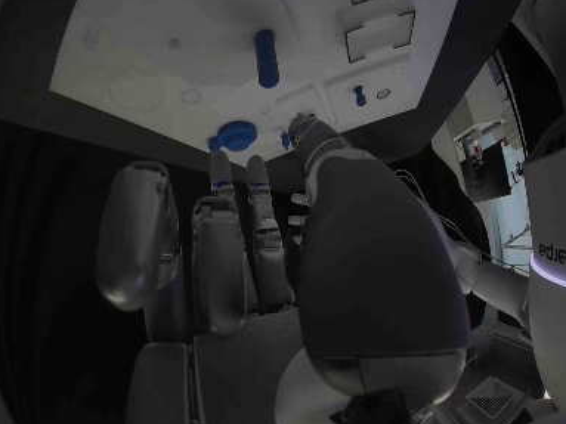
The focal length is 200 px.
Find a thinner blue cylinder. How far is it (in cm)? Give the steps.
Pixel: (269, 76)
Endpoints: (263, 30), (270, 87)
Size in pixels = sqrt((270 - 263)^2 + (87 - 30)^2) = 57 px
Actual size ≈ 4.2 cm
Distance = focal length * actual size / size in pixels = 200 * 4.2 / 57 = 14.7 cm
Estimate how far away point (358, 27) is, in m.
0.140
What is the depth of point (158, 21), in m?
0.098
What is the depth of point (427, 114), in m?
0.377
